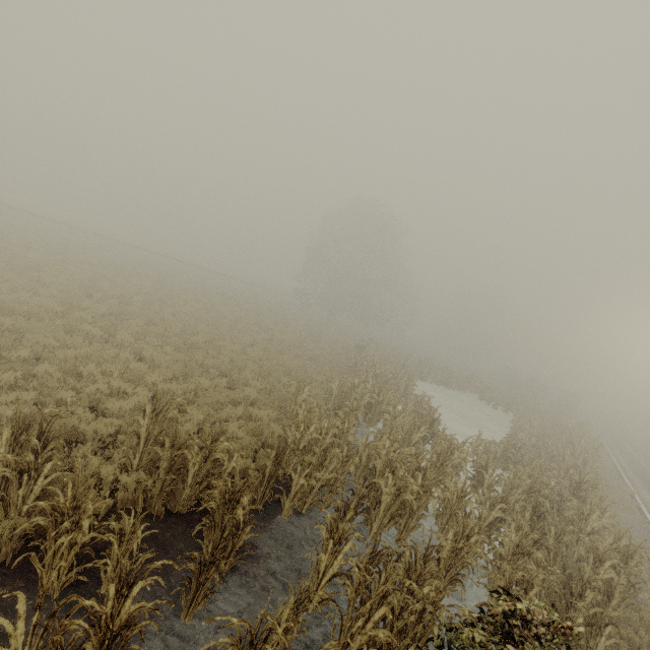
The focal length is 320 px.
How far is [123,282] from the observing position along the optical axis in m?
20.8

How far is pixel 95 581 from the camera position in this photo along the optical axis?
4.55 meters

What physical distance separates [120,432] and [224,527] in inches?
149

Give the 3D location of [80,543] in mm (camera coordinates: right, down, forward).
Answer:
(-3056, 2738, 4066)

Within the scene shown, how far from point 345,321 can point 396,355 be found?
880 inches

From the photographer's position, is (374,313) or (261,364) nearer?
(261,364)

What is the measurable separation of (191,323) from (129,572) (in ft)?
48.0

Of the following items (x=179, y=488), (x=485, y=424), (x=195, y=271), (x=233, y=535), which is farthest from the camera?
(x=195, y=271)

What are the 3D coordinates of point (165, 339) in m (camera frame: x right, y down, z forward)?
(-6.69, 0.62, 13.59)

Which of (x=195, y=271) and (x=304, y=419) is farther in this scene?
(x=195, y=271)

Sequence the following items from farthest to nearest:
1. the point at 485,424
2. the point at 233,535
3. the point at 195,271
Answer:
1. the point at 195,271
2. the point at 485,424
3. the point at 233,535

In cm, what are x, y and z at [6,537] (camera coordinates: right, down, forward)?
(-421, 281, 429)

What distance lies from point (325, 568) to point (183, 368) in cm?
829

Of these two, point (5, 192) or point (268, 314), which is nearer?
point (268, 314)

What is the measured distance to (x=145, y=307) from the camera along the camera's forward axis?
17.3 m

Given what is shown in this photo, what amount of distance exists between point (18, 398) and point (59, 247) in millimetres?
22761

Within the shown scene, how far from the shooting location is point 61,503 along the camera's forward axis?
3920 mm

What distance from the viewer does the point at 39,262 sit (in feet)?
60.2

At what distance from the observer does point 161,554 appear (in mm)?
5270

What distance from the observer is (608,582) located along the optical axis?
24.0ft

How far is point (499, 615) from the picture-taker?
14.7 ft
